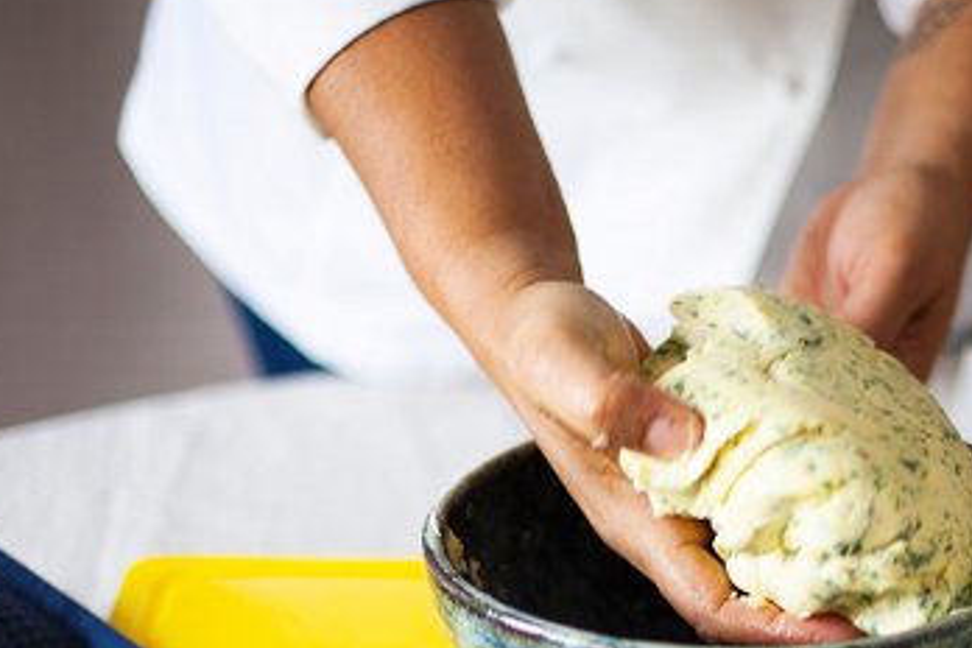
farther of point (937, 252) and the herb butter located at (816, 465):
point (937, 252)
measured depth of point (937, 132):
1157 millimetres
point-to-point distance point (32, 487)–the herb butter located at (816, 465):
469 millimetres
point (32, 487) depth estimate:
1225 millimetres
viewer distance to point (381, 124):
1031 millimetres
distance between point (381, 124) and point (937, 132):
242 millimetres
